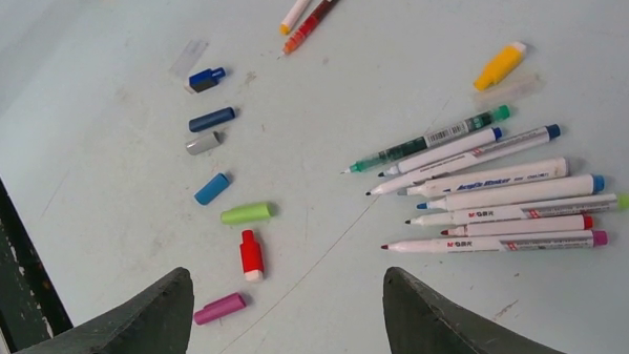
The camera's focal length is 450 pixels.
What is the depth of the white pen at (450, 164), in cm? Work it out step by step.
Actual size ≈ 12.6 cm
Edges: (373, 189), (559, 130)
Apparent size = √((559 − 373)² + (189 − 130)²) = 195 px
Distance = focal length × actual size ÷ apparent size = 450 × 12.6 ÷ 195 = 29.1 cm
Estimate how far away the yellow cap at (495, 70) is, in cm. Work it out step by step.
Actual size ≈ 4.2 cm
Edges: (478, 89), (522, 44)
Apparent size = √((522 − 478)² + (89 − 44)²) = 63 px
Distance = focal length × actual size ÷ apparent size = 450 × 4.2 ÷ 63 = 30.0 cm
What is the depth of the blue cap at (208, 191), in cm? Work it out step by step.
Actual size ≈ 3.2 cm
Edges: (197, 202), (226, 177)
Apparent size = √((226 − 197)² + (202 − 177)²) = 38 px
Distance = focal length × actual size ÷ apparent size = 450 × 3.2 ÷ 38 = 37.9 cm
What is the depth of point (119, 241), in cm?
40.9
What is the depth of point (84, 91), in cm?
48.7
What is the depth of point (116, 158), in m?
0.441
